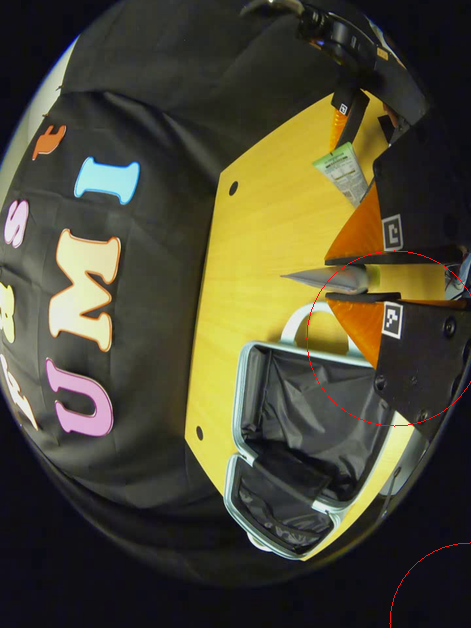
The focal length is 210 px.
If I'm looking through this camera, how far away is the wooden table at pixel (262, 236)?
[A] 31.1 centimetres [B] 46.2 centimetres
[B]
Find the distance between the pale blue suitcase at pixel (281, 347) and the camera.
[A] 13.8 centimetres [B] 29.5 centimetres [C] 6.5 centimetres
[B]
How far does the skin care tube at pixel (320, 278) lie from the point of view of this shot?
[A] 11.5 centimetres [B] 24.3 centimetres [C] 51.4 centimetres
[A]
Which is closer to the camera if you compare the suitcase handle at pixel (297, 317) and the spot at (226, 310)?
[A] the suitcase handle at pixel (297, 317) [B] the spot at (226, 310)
[A]
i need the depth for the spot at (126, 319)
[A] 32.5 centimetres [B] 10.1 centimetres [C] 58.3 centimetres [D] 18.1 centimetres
[C]
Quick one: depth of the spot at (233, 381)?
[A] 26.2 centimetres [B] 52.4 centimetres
[B]
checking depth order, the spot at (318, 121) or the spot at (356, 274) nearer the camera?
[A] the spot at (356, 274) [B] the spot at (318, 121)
[A]
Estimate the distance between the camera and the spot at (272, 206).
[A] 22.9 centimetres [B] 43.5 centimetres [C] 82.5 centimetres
[B]
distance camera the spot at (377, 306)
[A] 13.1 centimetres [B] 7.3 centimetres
[B]
